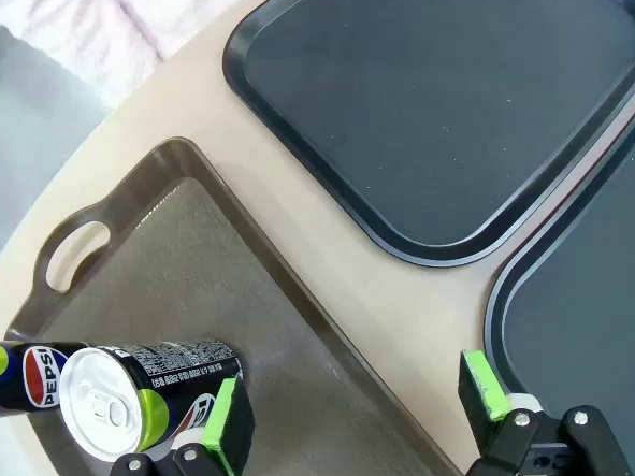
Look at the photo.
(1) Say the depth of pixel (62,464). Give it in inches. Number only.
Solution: 9.9
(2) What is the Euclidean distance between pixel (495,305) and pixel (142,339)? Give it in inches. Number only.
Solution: 9.9
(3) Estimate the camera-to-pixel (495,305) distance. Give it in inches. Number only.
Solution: 8.9
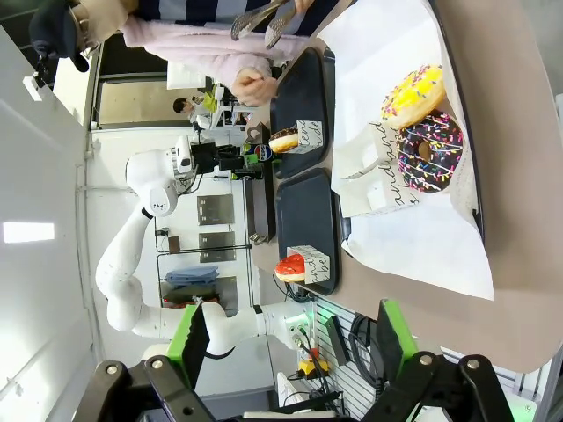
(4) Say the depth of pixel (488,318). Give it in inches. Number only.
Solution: 11.4
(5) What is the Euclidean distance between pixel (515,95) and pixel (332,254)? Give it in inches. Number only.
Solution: 17.4
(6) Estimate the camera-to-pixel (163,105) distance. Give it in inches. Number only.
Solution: 138.1
